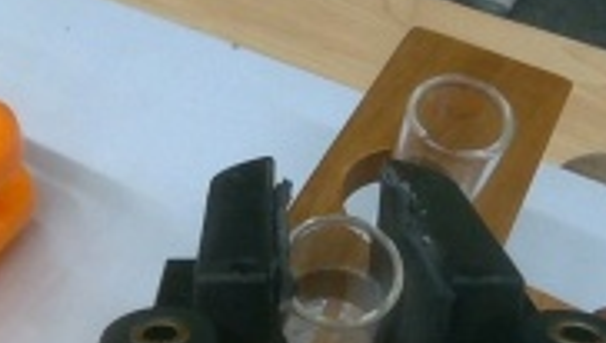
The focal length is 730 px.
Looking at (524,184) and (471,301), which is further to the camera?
(524,184)

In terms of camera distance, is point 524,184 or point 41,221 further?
point 41,221

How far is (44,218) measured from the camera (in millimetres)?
224

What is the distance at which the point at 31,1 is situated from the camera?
0.29 m

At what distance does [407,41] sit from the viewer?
15.6 cm

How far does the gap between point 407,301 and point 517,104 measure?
0.248 feet

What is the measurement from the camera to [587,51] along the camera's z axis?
0.32 meters

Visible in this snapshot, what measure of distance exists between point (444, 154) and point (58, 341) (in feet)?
0.49

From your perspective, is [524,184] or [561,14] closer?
[524,184]

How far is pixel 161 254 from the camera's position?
217mm

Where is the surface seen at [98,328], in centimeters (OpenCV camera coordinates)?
(-5.8, 4.4, 20.0)

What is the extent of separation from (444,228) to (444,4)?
0.28 m

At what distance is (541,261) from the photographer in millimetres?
224

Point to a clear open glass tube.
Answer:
(344, 288)

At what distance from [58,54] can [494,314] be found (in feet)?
0.78

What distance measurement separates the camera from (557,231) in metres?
0.23

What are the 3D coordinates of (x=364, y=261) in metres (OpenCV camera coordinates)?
(0.007, 0.011, 0.091)

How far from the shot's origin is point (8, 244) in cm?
21.6
